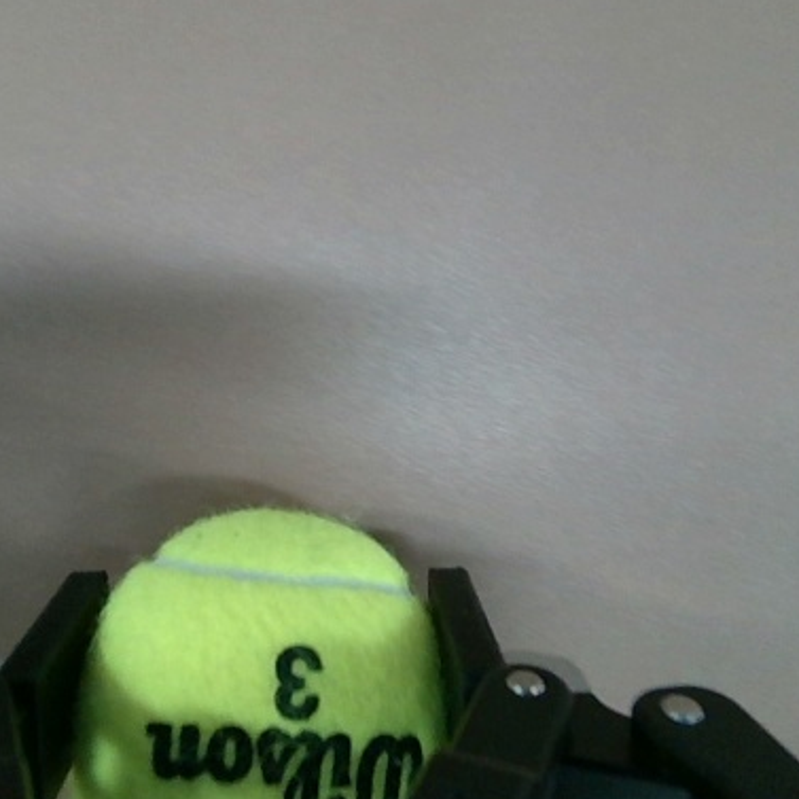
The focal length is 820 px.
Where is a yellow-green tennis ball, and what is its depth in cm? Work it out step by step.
Pixel: (263, 679)
Opposite edges: (87, 665), (437, 665)
Span in pixels = 437 - 87 = 350 px
Physical span ≈ 5.5 cm
Distance from the camera = focal length × physical span / span in pixels = 820 × 5.5 / 350 = 12.9 cm
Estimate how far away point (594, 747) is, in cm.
10.5
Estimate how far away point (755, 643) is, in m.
0.181
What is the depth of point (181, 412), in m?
0.171
